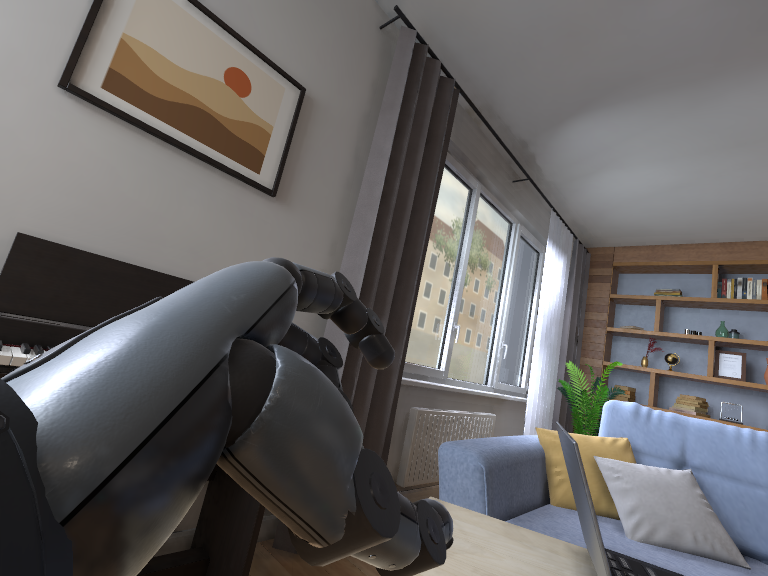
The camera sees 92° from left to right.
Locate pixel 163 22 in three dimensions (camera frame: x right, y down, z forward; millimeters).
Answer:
(-764, -920, 1286)

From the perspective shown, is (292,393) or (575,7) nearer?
(292,393)

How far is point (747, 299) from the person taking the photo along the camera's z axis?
3.58 m

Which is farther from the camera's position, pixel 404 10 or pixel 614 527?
pixel 404 10

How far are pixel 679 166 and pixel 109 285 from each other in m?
3.65

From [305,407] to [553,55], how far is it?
2.65 metres

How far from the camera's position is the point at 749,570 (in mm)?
1196

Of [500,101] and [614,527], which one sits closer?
[614,527]

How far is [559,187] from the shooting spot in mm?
3469

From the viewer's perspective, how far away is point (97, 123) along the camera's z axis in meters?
1.17

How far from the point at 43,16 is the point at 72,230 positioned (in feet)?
2.01

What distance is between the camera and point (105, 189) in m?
1.19

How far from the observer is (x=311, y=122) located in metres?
1.76

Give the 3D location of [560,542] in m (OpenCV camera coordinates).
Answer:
(0.351, 0.507, 0.739)

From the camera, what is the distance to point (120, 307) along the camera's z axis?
1.16 m

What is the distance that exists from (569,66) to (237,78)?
1.87m

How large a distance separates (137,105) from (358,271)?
1.02 metres

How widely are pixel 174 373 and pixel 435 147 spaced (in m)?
2.33

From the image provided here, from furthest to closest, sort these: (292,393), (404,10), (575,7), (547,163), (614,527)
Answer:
(547,163), (404,10), (575,7), (614,527), (292,393)

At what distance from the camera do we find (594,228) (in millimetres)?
4132

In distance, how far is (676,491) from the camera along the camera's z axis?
1.36 meters

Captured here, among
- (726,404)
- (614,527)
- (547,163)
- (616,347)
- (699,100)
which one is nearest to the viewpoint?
(614,527)

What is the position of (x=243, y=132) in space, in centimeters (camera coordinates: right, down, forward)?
(-56.9, -63.0, 150.4)
